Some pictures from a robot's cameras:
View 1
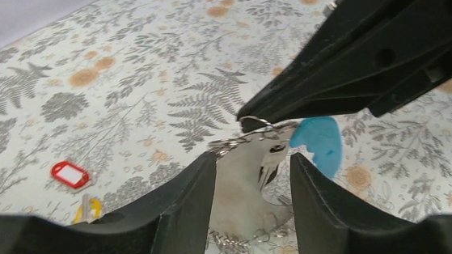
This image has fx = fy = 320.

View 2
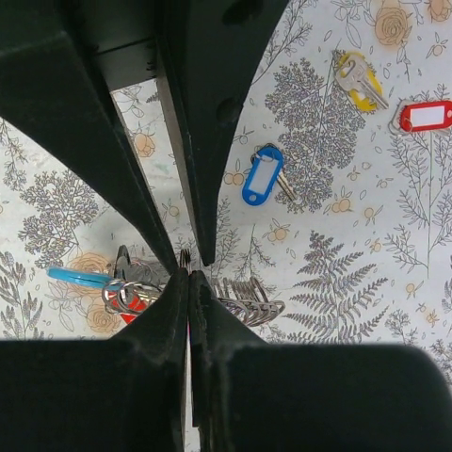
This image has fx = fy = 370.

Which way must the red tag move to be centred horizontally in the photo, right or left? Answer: left
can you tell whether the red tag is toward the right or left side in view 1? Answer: left
